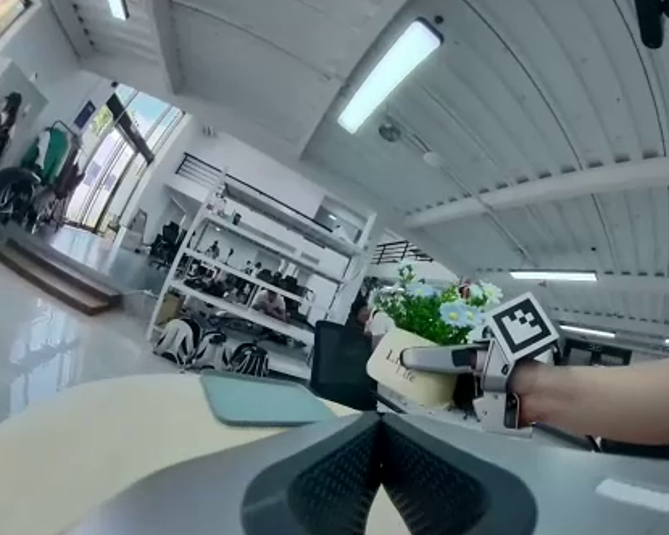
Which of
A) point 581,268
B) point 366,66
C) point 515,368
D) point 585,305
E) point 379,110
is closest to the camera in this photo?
point 515,368

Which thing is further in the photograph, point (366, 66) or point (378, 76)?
point (366, 66)

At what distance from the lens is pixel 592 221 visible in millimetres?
1716

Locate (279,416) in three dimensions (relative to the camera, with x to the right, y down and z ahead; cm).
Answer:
(-14.1, 35.1, 52.2)

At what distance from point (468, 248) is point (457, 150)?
2.228 m

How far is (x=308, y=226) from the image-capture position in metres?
2.942

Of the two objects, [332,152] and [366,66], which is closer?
[366,66]

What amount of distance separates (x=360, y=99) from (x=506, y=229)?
2324 mm

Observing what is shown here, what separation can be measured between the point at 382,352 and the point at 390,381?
40 mm

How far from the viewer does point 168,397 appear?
433mm

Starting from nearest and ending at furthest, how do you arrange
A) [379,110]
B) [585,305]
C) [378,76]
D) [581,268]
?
[378,76] < [379,110] < [581,268] < [585,305]

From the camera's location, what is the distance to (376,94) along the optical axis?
154.9cm

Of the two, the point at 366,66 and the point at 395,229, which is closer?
the point at 366,66

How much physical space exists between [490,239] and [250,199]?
3.333 m

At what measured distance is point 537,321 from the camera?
0.691 ft

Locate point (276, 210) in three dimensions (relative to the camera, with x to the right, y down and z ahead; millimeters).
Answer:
(-678, -665, 2840)

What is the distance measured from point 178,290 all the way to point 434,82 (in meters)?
3.084

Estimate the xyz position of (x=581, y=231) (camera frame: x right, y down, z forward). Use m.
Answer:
(2.764, -0.498, 1.934)

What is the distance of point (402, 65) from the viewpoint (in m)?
1.237

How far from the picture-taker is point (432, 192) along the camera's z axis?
2.951 m

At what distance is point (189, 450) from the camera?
1.027 ft

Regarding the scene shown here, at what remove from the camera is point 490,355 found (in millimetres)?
227

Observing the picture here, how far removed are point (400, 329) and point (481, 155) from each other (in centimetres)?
241.0
